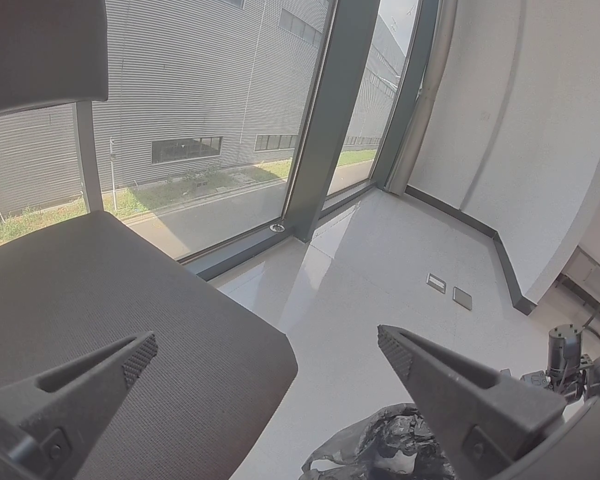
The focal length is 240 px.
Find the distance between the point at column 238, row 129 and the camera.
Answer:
around 70.0 centimeters
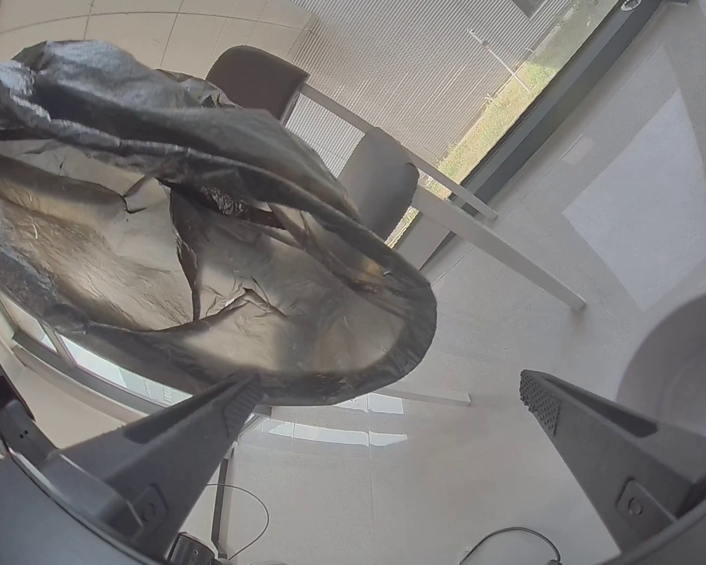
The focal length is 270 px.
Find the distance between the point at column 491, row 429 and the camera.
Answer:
around 50.1 centimeters
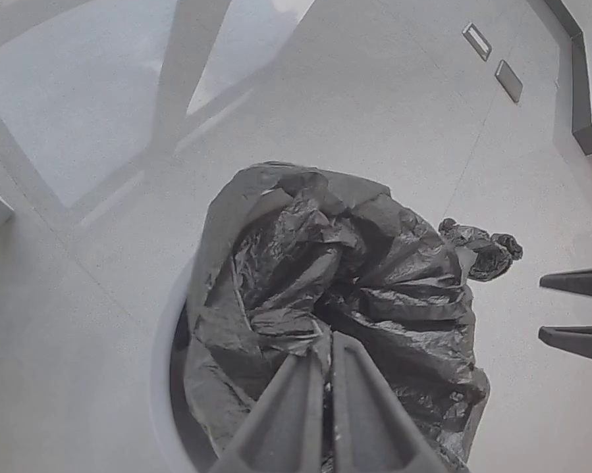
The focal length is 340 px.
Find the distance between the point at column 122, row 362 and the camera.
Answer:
around 35.8 centimeters
